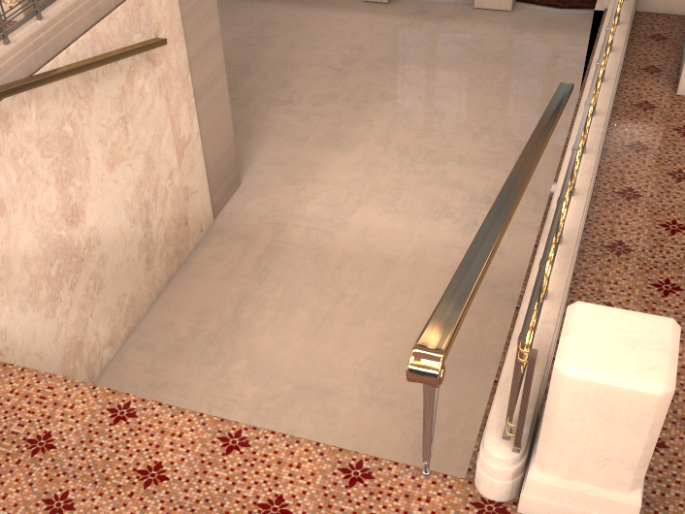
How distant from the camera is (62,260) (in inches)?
289

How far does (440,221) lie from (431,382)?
7186 millimetres

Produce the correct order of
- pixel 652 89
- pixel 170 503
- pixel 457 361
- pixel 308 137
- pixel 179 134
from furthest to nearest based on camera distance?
1. pixel 308 137
2. pixel 179 134
3. pixel 457 361
4. pixel 652 89
5. pixel 170 503

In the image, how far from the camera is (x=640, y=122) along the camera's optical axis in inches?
226

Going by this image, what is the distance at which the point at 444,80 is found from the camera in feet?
42.0

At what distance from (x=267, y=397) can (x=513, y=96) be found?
6448 mm

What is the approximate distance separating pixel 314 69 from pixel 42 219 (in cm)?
705

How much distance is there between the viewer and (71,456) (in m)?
3.65

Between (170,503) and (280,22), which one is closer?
(170,503)

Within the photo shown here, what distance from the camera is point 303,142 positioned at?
38.0 ft

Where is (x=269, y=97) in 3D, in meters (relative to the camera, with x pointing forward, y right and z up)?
(12.61, -1.06, 2.28)

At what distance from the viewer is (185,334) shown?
8670 millimetres

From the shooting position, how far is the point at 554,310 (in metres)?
3.95

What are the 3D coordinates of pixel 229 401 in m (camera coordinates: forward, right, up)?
(7.90, -1.06, -1.36)

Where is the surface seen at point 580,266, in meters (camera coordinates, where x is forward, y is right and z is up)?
(4.60, 1.26, -0.05)

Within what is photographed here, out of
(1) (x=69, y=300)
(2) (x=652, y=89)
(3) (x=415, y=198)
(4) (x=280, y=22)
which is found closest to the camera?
(2) (x=652, y=89)

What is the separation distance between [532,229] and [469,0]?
6.51 m

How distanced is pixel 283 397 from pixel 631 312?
17.1ft

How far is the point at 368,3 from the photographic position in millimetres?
15127

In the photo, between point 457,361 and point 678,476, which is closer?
point 678,476

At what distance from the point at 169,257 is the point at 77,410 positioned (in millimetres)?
5465

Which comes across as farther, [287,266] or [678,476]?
[287,266]

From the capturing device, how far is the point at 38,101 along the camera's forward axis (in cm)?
674
